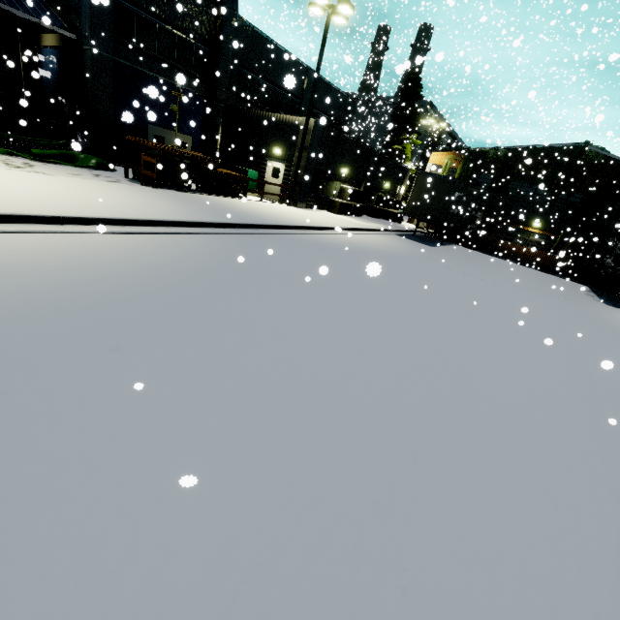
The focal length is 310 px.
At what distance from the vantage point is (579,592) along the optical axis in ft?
7.70

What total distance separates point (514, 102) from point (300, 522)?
13645 millimetres

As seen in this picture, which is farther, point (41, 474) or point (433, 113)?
point (433, 113)

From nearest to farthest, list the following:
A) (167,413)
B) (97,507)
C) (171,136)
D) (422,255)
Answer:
(97,507), (167,413), (422,255), (171,136)

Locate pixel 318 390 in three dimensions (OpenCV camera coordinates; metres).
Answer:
(0.10, 0.99, 3.79)

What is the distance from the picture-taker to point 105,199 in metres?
9.09

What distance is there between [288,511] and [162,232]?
7807mm

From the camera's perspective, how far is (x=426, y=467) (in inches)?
122

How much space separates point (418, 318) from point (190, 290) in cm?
489

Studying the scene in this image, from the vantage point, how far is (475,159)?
3095 centimetres

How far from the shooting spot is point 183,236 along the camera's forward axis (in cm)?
848

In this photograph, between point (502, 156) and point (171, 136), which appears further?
point (502, 156)

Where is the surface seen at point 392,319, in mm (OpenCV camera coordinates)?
(1771, 197, 6629)

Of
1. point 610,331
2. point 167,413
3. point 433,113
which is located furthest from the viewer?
point 433,113

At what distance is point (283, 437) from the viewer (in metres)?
3.00

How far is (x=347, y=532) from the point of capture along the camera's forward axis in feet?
7.65

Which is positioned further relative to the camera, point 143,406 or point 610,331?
point 610,331

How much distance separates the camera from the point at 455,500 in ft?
9.29

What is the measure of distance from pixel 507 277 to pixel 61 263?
717 inches

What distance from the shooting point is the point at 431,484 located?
2.92 meters

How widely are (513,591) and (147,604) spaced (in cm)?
246

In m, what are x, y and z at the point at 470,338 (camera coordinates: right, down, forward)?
(3.48, 0.62, 6.72)

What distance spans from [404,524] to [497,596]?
2.31ft
